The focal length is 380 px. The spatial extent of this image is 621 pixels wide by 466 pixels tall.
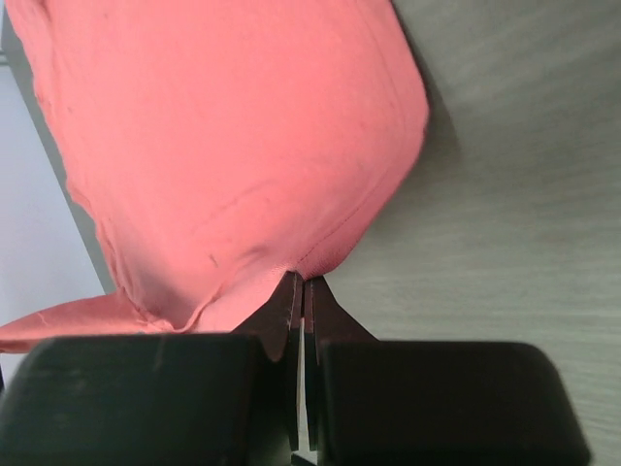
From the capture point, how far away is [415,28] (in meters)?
0.173

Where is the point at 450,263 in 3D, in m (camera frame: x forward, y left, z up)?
(0.201, -0.074, -0.016)

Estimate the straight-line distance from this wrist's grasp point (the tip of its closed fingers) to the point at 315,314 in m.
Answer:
0.054

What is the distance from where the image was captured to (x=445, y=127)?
17.9cm

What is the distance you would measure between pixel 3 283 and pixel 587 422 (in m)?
0.910

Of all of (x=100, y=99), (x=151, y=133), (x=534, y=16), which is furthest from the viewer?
(x=100, y=99)

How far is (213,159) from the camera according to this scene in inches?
12.36

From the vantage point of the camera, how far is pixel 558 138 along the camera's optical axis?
14.9 centimetres

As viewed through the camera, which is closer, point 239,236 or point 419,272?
point 419,272

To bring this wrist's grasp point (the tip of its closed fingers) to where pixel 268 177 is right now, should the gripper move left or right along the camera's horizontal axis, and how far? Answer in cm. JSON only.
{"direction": "left", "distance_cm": 2.8}

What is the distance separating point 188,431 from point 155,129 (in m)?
0.389

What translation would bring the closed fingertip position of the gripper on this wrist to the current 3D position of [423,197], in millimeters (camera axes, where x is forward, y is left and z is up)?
(50, -61, 36)

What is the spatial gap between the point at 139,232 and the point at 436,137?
42.2 centimetres

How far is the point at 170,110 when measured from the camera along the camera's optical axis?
0.339 m

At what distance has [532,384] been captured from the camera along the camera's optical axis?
3.2cm

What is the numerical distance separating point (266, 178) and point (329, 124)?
0.238ft

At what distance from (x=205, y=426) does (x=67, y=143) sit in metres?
0.689

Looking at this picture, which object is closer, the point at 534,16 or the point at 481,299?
the point at 534,16

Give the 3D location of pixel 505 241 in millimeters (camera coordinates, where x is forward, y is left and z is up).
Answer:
(177, -91, -4)

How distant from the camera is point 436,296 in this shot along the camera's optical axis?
215 mm

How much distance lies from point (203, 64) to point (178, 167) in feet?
0.371

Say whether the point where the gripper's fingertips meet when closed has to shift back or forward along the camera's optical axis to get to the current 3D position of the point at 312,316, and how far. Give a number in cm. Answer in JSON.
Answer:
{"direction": "back", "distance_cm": 5.4}

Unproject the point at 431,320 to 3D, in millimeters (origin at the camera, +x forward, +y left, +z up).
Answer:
(222, -70, -52)

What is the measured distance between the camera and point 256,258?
0.317 meters

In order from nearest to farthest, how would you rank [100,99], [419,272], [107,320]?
[419,272], [100,99], [107,320]

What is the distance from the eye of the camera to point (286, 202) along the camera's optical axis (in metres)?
0.266
